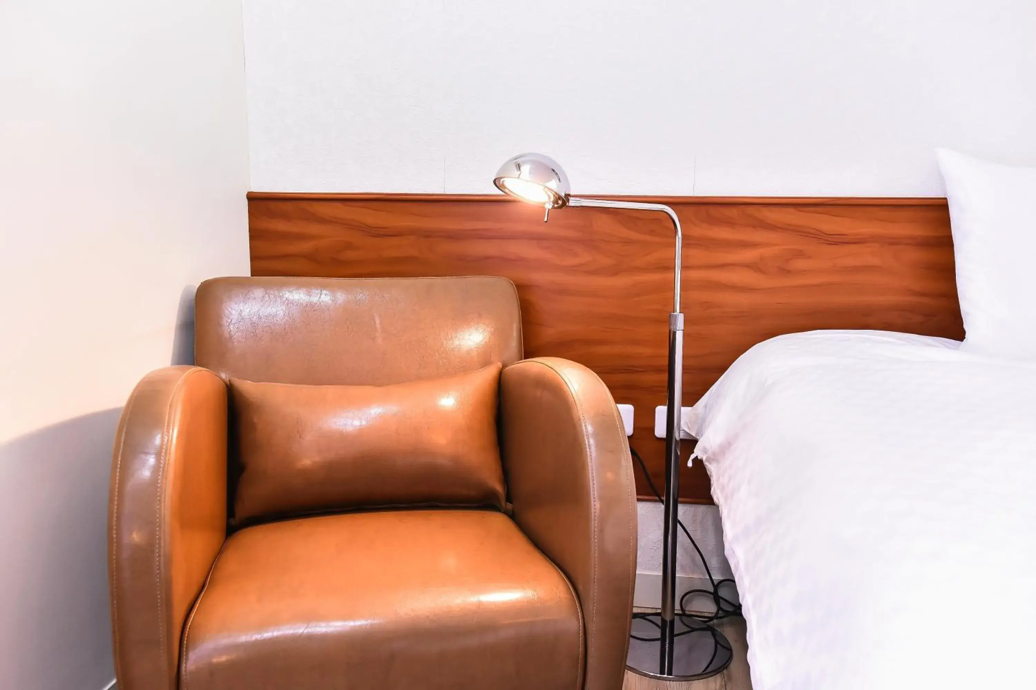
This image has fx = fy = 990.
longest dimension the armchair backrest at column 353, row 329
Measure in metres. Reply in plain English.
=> The span of the armchair backrest at column 353, row 329 along its longest direction is 0.62 m.
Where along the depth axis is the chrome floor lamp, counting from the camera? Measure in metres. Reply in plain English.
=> The distance between the lens and the chrome floor lamp is 1.89 m.
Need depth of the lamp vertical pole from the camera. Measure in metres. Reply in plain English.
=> The camera sees the lamp vertical pole at a depth of 1.86 m.
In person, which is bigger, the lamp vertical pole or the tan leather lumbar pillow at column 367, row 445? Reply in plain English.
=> In the comparison of the lamp vertical pole and the tan leather lumbar pillow at column 367, row 445, the larger is the lamp vertical pole.
